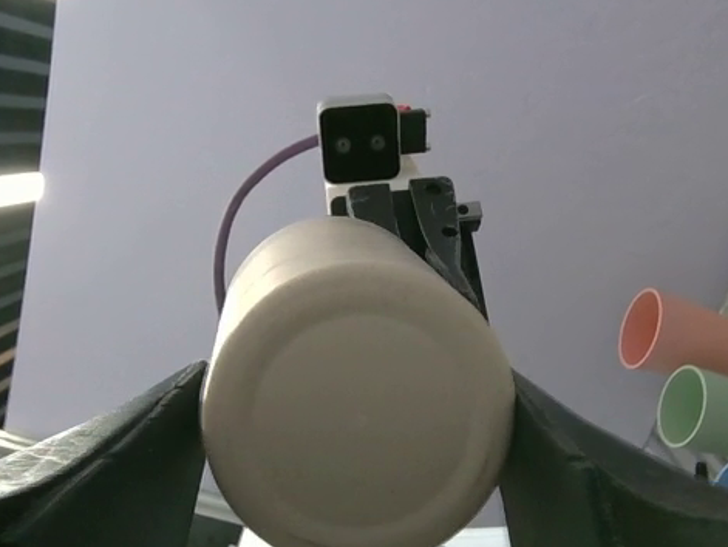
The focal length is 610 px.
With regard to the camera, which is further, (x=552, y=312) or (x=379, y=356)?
(x=552, y=312)

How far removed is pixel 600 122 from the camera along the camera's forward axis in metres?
0.705

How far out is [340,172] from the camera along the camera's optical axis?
33.0 centimetres

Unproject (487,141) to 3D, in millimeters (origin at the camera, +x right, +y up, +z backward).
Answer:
(146, 155, -721)

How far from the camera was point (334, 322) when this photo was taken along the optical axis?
0.355 feet

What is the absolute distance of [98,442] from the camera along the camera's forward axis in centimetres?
9.4

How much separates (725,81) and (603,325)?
31.0 cm

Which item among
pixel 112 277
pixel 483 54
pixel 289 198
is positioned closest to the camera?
pixel 483 54

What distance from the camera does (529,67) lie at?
0.700 metres

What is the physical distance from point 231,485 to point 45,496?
43 millimetres

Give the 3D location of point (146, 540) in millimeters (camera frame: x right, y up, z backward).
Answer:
(-39, -47, -105)

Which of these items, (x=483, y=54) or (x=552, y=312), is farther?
(x=552, y=312)

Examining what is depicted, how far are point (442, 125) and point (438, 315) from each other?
643 millimetres

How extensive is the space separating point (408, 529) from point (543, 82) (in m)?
0.674

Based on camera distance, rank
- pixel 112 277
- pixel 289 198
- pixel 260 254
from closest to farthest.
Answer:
pixel 260 254 → pixel 289 198 → pixel 112 277

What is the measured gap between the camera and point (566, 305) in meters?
0.755

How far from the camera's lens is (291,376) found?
10.9 centimetres

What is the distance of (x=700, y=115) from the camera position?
694 mm

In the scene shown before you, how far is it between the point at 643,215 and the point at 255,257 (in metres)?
0.677

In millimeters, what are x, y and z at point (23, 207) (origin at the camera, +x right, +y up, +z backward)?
(-2004, 385, -3605)

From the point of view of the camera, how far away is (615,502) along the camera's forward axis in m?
0.072

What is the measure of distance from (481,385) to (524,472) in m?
0.019

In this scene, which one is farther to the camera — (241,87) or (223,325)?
(241,87)
